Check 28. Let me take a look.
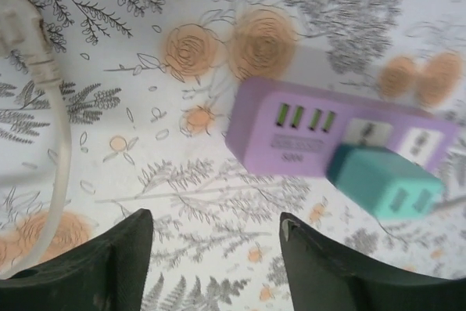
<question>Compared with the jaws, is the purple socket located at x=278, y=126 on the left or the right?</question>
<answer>Right</answer>
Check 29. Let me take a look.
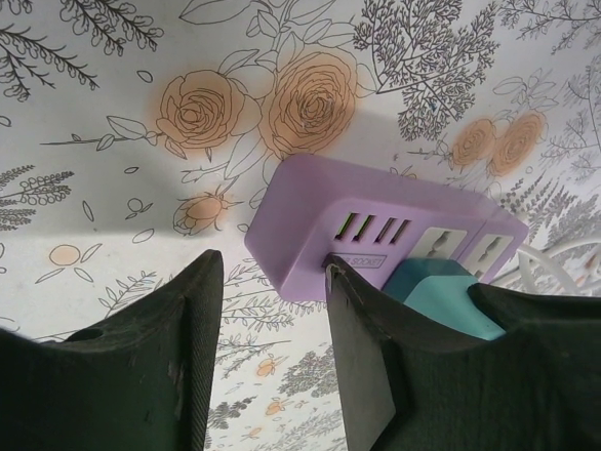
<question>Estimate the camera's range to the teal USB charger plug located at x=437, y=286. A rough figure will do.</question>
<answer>About 16 cm</answer>
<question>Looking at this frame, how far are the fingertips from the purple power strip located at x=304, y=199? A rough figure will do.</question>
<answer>About 3 cm</answer>
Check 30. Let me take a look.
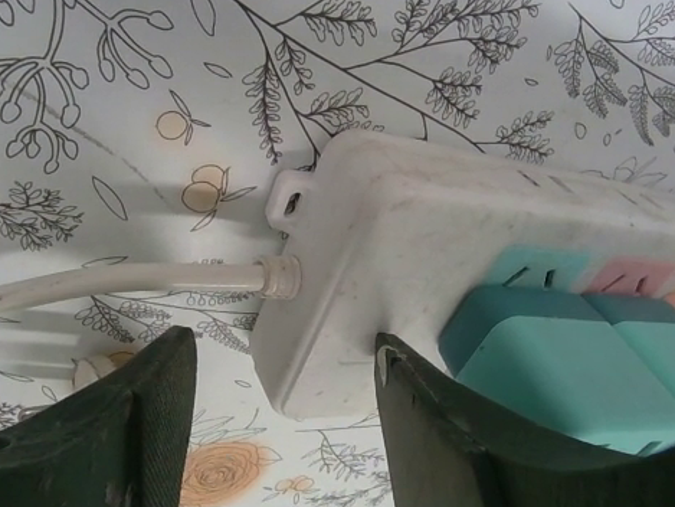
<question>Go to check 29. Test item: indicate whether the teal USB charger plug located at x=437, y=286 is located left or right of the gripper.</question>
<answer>Right</answer>
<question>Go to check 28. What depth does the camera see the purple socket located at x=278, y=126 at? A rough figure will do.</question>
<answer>About 17 cm</answer>
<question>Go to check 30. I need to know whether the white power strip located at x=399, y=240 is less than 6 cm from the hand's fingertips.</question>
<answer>Yes</answer>
